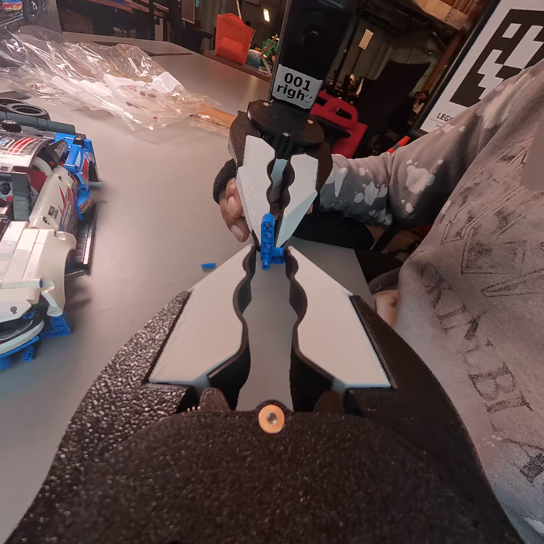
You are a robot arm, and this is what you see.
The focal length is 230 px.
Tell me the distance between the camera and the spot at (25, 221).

16.7 cm

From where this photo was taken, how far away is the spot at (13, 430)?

12.5 cm

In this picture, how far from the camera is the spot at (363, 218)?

39.3 cm

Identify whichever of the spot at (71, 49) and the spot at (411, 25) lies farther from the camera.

the spot at (411, 25)

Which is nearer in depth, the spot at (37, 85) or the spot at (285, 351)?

the spot at (285, 351)

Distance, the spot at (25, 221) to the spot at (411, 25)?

731.0 cm

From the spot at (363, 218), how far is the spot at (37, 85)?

61.5 cm

